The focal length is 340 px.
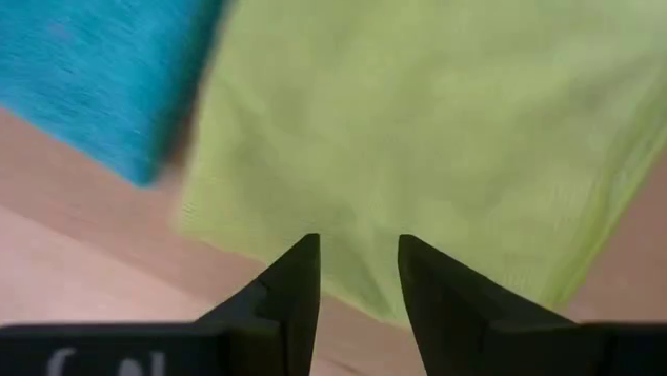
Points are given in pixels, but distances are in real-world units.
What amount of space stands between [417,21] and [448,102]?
0.03 metres

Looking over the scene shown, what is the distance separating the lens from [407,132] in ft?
0.43

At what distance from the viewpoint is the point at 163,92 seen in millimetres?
131

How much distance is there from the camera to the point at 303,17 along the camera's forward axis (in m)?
0.13

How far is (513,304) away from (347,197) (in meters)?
0.08

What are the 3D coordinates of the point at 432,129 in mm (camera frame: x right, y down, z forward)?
(38, -23, 131)

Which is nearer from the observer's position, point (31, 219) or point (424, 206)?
point (424, 206)

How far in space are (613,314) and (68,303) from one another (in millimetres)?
245

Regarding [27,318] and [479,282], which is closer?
[479,282]

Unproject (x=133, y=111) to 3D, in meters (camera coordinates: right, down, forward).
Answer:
(-0.077, -0.029, 0.130)

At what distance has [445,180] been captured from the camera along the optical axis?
0.434ft

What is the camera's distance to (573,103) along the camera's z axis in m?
0.12

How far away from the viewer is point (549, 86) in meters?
0.12

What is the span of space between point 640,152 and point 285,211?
0.14 m

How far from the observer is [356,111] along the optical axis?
135 millimetres

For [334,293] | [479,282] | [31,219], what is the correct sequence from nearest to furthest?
[479,282] < [334,293] < [31,219]

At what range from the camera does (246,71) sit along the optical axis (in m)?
0.14
